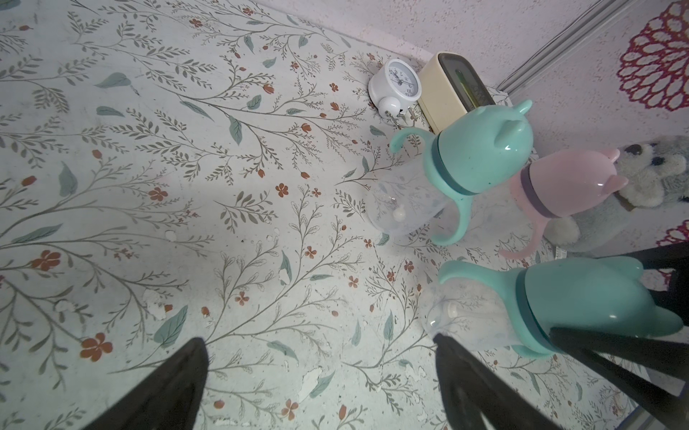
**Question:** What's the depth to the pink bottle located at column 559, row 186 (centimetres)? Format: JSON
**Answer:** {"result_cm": 26.0}

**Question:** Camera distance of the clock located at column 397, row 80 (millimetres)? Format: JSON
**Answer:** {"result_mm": 402}

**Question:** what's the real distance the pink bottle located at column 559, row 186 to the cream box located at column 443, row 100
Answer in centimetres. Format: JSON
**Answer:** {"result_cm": 24.5}

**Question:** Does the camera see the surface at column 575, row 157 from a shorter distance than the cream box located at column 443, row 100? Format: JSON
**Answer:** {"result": true}

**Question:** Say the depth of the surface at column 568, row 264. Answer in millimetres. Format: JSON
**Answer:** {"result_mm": 196}

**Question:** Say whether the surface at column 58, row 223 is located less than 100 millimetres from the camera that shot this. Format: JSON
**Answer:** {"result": false}

